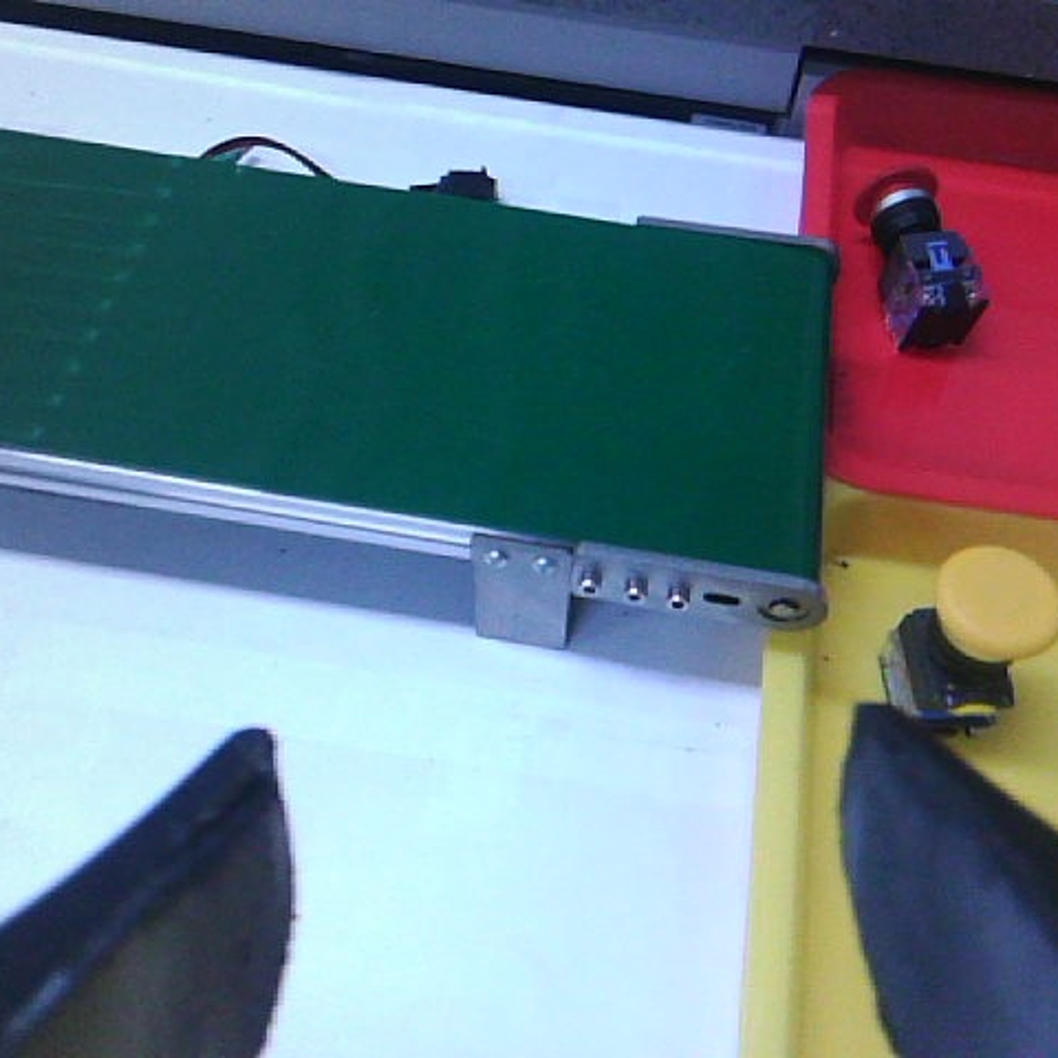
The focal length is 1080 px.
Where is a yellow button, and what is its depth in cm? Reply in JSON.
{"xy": [997, 605], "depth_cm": 32.4}
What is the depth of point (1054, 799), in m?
0.370
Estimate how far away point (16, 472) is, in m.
0.361
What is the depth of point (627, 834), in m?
0.362
